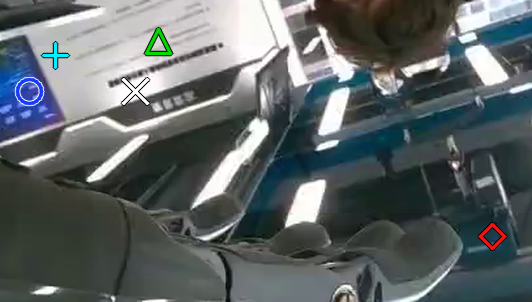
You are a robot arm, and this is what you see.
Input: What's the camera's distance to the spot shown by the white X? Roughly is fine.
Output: ~7.0 m
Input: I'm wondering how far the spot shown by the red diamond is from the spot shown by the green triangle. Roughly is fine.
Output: ~5.4 m
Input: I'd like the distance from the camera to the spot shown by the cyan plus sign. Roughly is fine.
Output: ~7.0 m
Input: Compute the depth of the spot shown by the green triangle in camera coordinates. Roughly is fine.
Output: ~6.8 m
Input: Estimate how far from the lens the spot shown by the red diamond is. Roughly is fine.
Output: ~2.1 m
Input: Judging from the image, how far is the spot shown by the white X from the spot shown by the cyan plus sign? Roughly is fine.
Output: ~1.1 m
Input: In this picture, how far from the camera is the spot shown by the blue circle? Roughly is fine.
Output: ~6.9 m
